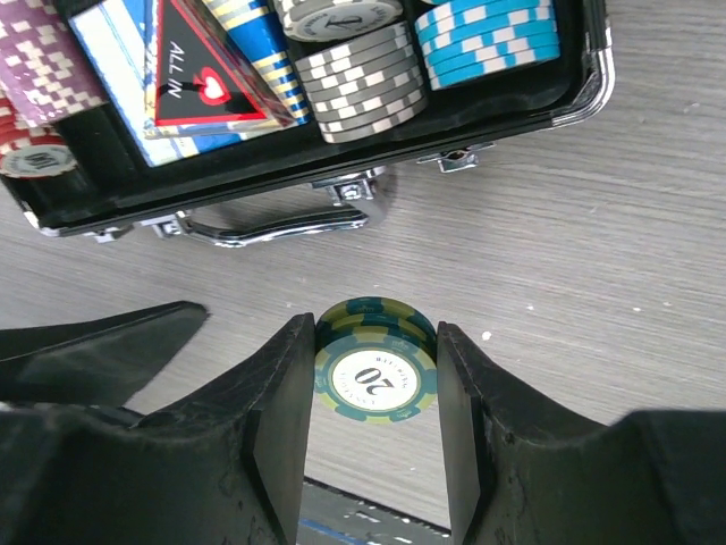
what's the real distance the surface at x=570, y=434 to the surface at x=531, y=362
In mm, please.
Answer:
The surface at x=570, y=434 and the surface at x=531, y=362 sit about 185 millimetres from each other.
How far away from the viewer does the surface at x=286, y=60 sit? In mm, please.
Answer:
The estimated depth of the surface at x=286, y=60 from the camera is 179 millimetres.
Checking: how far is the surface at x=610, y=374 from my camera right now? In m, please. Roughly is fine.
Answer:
The z-distance from the camera to the surface at x=610, y=374 is 0.23 metres.
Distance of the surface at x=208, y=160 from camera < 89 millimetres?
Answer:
No
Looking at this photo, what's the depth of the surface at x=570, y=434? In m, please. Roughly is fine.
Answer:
In this image, the depth of the surface at x=570, y=434 is roughly 0.07 metres.
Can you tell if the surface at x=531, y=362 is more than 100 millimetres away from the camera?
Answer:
Yes
